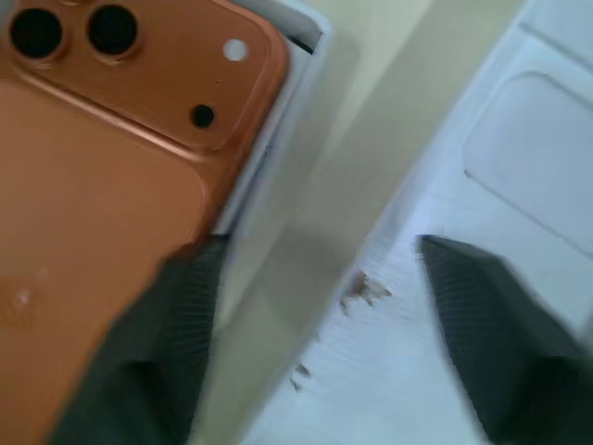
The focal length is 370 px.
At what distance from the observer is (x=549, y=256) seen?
11.1 centimetres

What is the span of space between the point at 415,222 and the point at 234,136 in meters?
0.06

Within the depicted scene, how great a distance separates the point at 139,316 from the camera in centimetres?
6.5

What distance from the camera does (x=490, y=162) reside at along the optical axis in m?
0.11

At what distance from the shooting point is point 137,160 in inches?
3.64

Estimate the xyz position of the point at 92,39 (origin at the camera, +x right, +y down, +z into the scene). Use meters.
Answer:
(-0.050, -0.046, 0.091)

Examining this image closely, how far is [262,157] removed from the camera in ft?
0.36

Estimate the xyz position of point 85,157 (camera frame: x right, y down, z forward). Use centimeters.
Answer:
(-5.3, -1.7, 9.2)

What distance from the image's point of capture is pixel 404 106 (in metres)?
0.12

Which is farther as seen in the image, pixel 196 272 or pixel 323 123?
pixel 323 123

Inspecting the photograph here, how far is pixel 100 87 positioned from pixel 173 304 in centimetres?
6.2

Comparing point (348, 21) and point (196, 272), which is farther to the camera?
point (348, 21)

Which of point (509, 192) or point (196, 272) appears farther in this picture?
point (509, 192)

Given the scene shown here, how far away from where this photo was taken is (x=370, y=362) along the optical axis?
0.359ft

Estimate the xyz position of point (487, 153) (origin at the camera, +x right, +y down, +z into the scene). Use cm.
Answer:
(6.1, -2.1, 11.2)

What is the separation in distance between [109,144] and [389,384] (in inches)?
4.07

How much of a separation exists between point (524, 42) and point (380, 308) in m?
0.09

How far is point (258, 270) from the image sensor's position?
0.377ft

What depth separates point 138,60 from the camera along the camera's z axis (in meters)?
0.09
